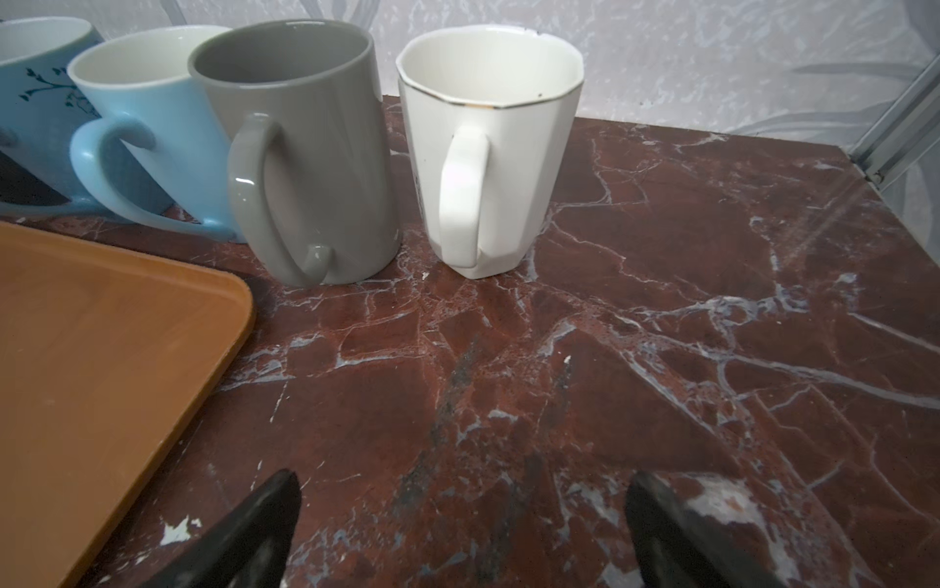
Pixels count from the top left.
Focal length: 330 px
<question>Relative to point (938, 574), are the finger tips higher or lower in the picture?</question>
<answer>Higher</answer>
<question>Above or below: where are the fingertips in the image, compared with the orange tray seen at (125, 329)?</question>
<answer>Below</answer>
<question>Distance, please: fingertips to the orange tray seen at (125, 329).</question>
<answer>22.1 centimetres</answer>
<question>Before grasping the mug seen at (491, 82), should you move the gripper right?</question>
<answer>Yes</answer>
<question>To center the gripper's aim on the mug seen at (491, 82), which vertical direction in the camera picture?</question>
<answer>Up</answer>
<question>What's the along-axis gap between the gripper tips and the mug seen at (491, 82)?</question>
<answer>15.5 centimetres</answer>
